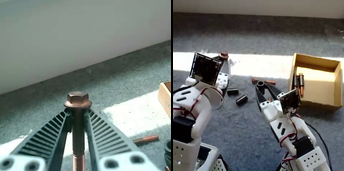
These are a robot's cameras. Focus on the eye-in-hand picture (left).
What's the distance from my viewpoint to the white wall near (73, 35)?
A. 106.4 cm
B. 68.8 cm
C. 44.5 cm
C. 44.5 cm

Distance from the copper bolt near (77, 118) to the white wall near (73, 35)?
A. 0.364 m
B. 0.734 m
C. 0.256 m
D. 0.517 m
A. 0.364 m

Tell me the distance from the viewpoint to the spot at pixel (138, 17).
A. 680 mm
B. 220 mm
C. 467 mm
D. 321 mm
C. 467 mm

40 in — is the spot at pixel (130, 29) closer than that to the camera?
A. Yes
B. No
A. Yes

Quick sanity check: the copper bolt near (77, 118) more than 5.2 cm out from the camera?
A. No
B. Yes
B. Yes

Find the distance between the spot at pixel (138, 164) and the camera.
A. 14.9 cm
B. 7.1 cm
B. 7.1 cm

